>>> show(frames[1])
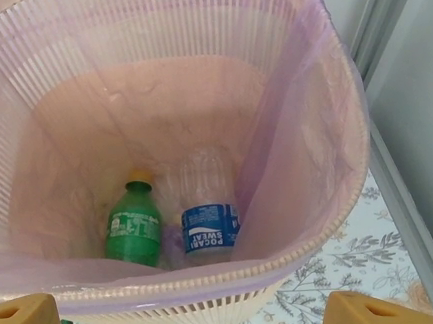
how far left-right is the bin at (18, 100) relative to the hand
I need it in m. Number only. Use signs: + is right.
-0.142
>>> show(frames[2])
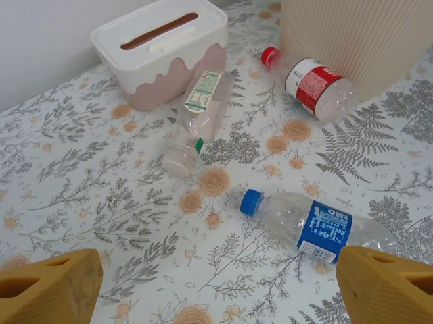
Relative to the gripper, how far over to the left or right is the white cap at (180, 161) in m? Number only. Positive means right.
-0.046
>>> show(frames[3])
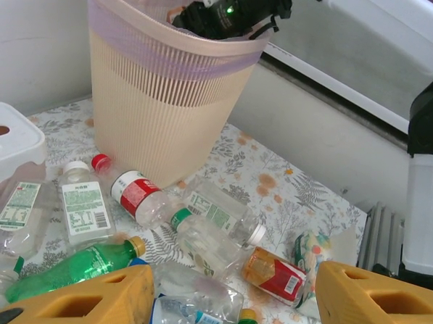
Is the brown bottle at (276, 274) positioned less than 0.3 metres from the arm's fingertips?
Nope
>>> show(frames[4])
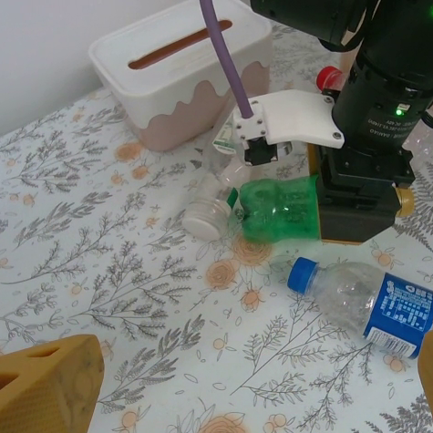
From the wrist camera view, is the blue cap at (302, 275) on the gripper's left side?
Nope
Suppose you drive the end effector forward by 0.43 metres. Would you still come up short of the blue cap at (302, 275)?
Nope
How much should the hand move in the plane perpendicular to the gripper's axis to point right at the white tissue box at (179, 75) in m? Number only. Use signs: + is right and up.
[-0.080, +0.045]
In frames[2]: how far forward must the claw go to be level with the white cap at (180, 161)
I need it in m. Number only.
0.229
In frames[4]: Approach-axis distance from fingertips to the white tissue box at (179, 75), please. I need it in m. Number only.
0.321
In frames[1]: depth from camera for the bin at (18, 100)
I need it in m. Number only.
0.326
